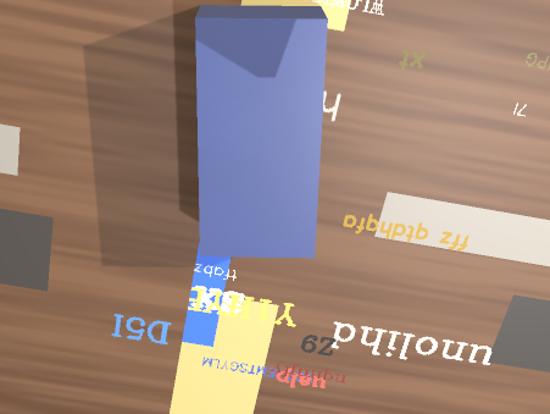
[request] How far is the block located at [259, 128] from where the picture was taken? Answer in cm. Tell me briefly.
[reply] Estimated at 20.9 centimeters.
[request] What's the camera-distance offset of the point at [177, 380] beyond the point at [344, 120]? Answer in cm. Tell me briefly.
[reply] Estimated 4.1 centimeters.
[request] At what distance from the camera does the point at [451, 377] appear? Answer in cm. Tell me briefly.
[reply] Somewhere near 27.6 centimeters.
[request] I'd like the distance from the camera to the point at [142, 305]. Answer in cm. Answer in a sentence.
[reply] I'd estimate 25.9 centimeters.
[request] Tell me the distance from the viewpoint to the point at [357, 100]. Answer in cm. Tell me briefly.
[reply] About 23.0 centimeters.
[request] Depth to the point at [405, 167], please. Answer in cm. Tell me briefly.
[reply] Roughly 24.0 centimeters.
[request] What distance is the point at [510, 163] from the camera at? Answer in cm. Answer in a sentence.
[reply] It's roughly 24.0 centimeters from the lens.
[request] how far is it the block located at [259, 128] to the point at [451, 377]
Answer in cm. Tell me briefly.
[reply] About 13.3 centimeters.
